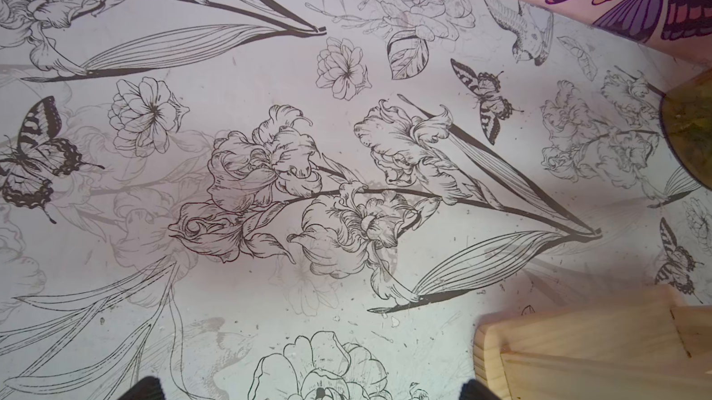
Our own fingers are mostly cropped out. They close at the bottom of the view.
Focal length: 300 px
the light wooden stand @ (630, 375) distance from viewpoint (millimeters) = 171
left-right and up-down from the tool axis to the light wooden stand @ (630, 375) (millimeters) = right by 180, down by 60
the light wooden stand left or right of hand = right
